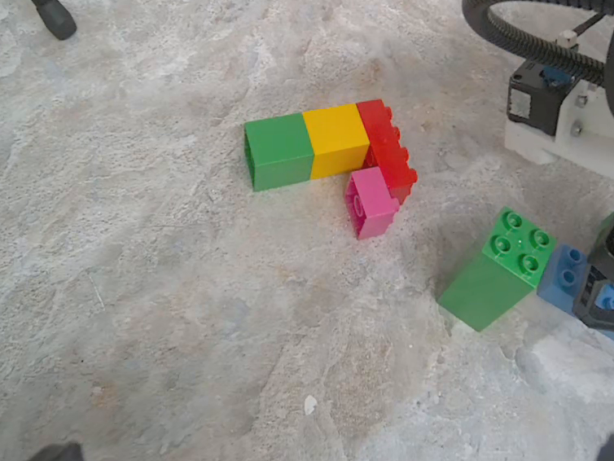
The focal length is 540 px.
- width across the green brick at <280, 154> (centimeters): 4
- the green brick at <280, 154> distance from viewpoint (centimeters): 34
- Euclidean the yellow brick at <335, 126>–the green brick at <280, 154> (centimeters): 4
